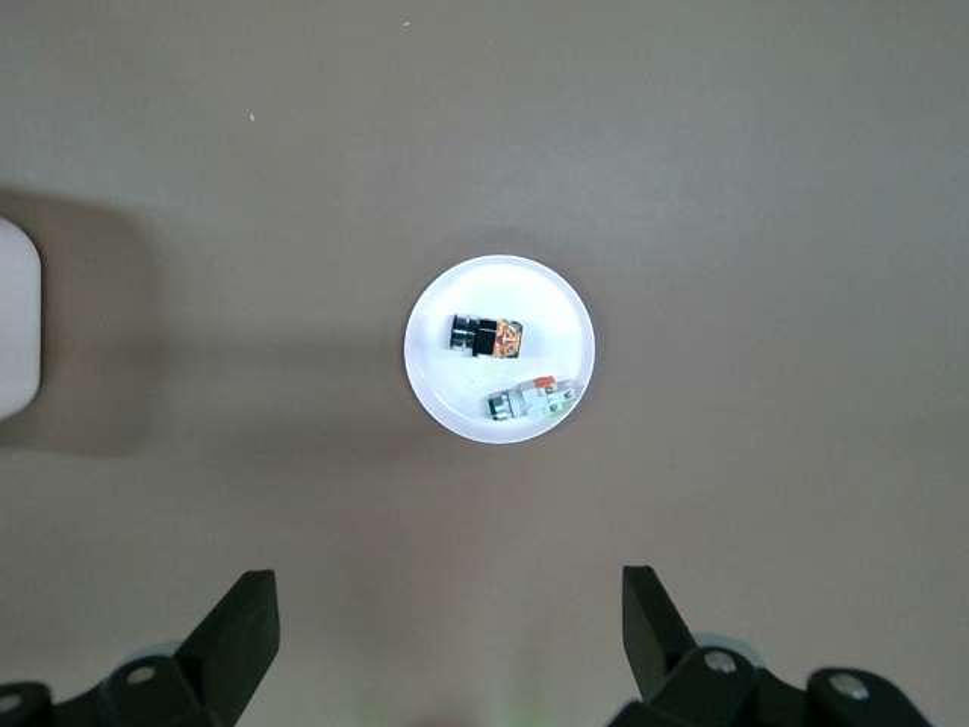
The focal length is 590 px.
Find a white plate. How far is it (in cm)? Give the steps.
Pixel: (495, 287)
Edges: (405, 349), (594, 349)
Apparent span = 594 - 405 = 189 px
Actual span: about 18.5 cm
Distance = focal length * actual span / apparent span = 590 * 18.5 / 189 = 57.8 cm
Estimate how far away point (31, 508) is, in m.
0.62
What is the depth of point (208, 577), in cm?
63.1
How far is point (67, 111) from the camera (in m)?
0.55
